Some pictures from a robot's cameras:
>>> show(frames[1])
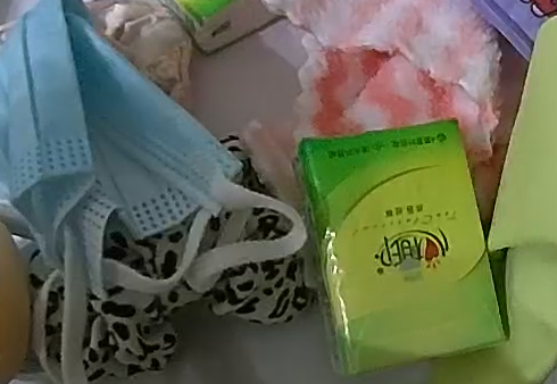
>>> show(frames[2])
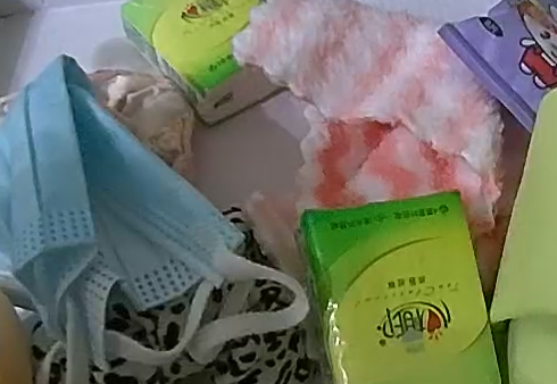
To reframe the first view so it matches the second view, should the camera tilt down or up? up
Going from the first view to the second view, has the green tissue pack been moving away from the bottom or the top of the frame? the top
